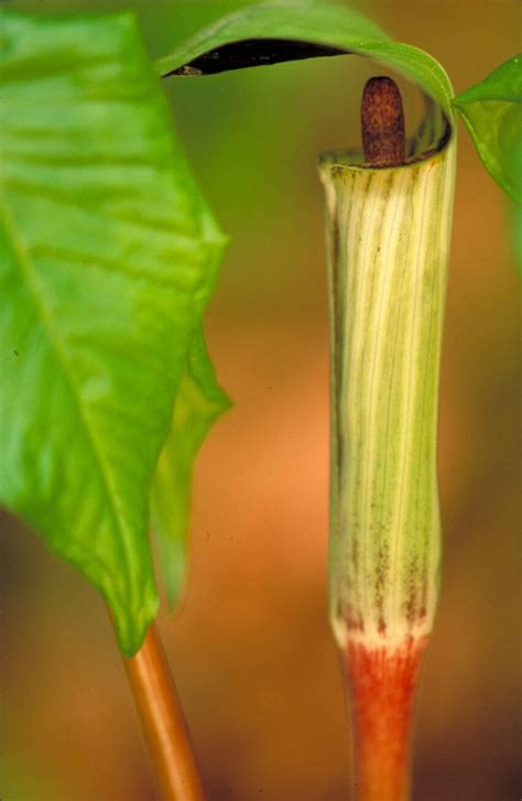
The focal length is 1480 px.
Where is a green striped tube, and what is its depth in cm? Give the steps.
Location: (387, 391)
Edges: (382, 642), (395, 166)
Size in the image = √((395 - 382)² + (642 - 166)²) = 476 px
True size ≈ 6.2 cm
Distance from the camera = focal length · true size / size in the image = 1480 · 6.2 / 476 = 19.3 cm
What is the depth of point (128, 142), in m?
0.155
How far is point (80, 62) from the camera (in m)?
0.154
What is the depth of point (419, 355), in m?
0.190
